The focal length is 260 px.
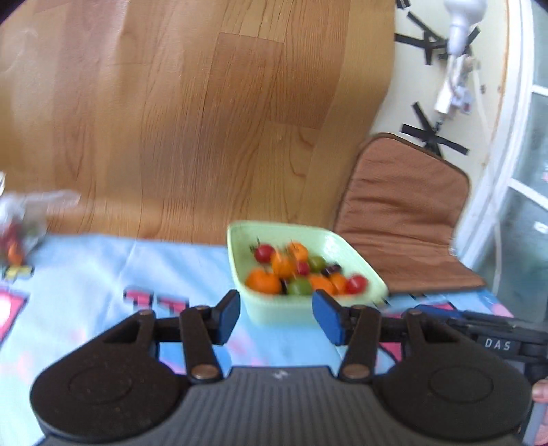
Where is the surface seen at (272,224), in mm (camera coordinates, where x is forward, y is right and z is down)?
(379, -11, -17)

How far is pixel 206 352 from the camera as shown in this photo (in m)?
0.07

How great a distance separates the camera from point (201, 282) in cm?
30.1

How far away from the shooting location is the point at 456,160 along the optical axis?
478 millimetres

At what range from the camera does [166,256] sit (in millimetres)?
327

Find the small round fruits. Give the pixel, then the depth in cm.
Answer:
[295,271], 31.0 cm

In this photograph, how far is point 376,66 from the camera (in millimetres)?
315

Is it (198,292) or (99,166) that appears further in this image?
(99,166)

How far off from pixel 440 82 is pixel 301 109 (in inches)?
12.47

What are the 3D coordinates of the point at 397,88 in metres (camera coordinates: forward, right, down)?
(0.369, 0.210, -0.265)

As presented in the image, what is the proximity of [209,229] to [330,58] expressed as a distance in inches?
12.99

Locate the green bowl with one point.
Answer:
[236, 240]

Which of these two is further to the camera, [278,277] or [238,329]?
[278,277]

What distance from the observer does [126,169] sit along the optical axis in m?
0.34

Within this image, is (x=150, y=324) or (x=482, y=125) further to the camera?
(x=482, y=125)

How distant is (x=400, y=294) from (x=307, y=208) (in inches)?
8.57

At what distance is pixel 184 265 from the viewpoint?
321 mm

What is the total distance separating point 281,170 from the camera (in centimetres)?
40.7

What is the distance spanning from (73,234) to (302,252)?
0.37 metres
